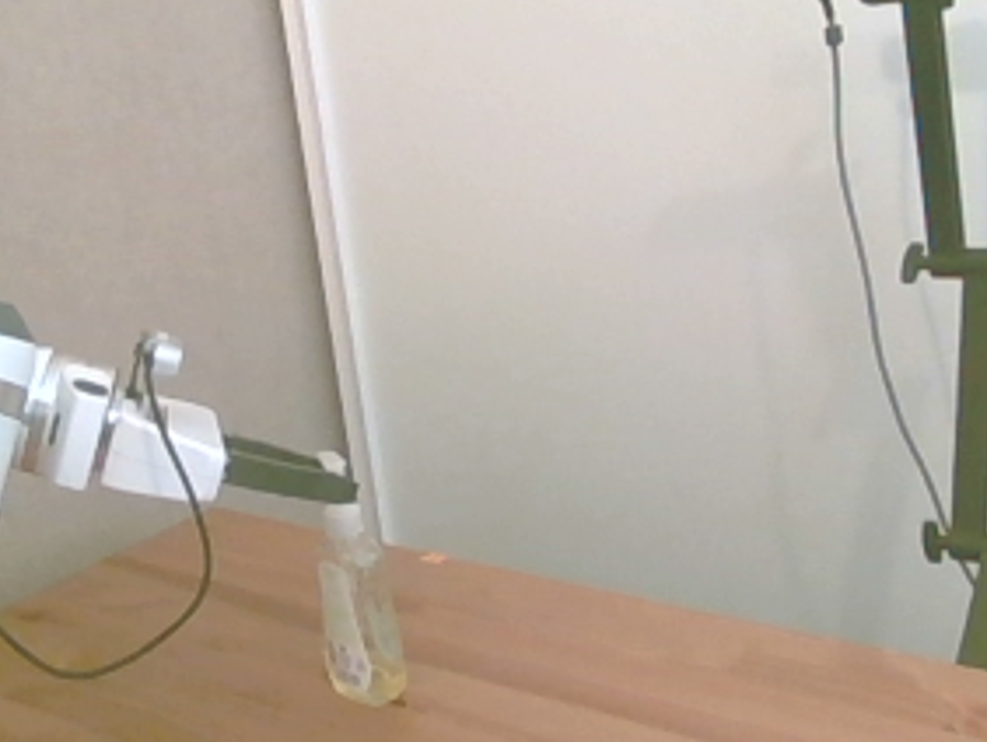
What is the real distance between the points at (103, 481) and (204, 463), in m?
0.066
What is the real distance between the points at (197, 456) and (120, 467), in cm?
4.9
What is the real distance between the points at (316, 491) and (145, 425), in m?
0.144
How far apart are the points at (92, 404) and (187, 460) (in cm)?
7.0
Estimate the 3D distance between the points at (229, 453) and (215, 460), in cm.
5.2
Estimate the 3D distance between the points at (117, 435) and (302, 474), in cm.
14.0
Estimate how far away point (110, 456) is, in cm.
88.0
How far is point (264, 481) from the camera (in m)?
0.949
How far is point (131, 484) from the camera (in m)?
0.876
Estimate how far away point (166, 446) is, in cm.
87.5
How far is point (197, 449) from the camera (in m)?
0.877
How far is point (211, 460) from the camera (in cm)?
88.1
